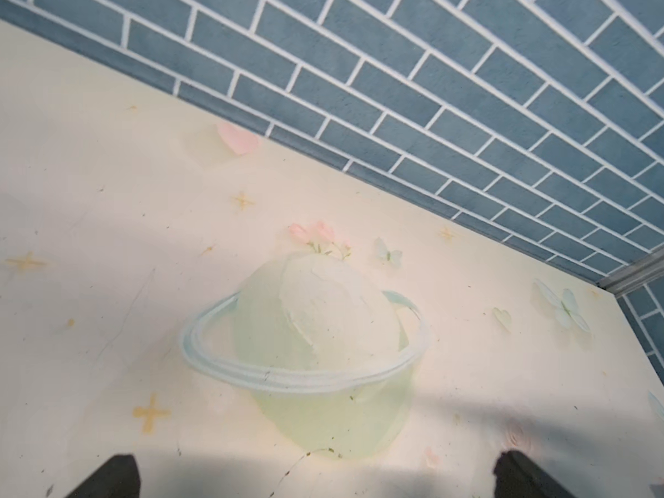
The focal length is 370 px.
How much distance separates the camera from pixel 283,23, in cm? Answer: 40.1
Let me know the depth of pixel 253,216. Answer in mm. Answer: 391
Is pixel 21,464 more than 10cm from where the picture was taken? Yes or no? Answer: yes
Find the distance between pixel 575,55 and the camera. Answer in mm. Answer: 439
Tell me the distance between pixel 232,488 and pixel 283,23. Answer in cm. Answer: 40.9
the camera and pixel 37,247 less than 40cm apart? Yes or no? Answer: yes
